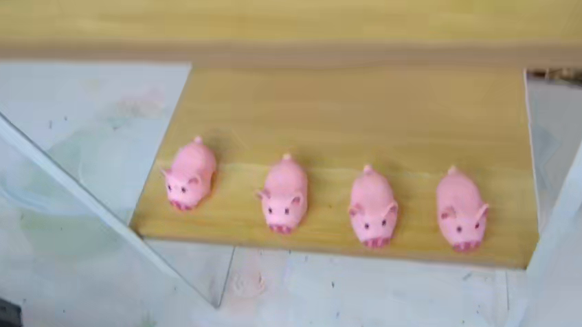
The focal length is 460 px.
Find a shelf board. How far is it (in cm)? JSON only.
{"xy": [401, 120], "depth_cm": 36.3}
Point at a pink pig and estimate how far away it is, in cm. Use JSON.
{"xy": [461, 209], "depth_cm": 28.8}
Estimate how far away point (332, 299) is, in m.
0.462
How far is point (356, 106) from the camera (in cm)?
37.6
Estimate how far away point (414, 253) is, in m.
0.307
